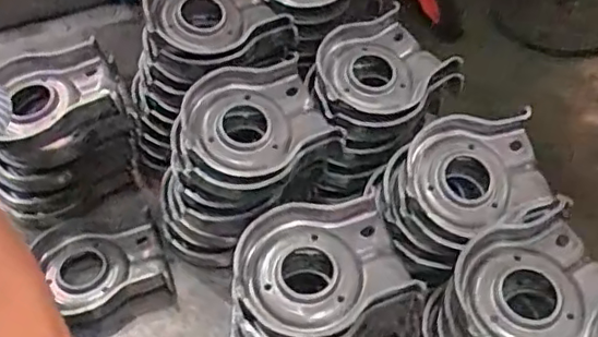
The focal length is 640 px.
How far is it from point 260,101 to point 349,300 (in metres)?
0.196

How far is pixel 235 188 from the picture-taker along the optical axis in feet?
1.669

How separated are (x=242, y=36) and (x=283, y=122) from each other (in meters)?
0.096

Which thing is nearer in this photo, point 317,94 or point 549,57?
point 317,94

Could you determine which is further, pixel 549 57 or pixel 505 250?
pixel 549 57

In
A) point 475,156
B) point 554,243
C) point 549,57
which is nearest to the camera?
point 554,243

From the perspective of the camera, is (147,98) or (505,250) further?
(147,98)

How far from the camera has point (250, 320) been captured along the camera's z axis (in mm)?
449

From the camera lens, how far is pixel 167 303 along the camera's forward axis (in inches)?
22.69

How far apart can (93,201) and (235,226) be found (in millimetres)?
196

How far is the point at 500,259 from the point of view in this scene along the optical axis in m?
0.475

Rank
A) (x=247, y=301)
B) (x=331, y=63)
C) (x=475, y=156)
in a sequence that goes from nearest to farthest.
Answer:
(x=247, y=301) → (x=475, y=156) → (x=331, y=63)

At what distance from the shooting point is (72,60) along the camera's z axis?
0.597 m

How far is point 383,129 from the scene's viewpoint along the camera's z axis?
22.63 inches

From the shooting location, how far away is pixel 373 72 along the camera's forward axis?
62.4cm

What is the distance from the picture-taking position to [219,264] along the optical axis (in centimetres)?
59.1

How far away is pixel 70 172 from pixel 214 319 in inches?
7.43

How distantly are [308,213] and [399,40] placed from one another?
236 millimetres

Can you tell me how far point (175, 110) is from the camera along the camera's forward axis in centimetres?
60.6

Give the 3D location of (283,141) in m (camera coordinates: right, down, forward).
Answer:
(-0.014, -0.023, 0.546)

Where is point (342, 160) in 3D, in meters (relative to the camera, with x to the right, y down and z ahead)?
(0.040, -0.007, 0.596)

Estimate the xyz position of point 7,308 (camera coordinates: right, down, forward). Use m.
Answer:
(-0.130, 0.062, 0.280)
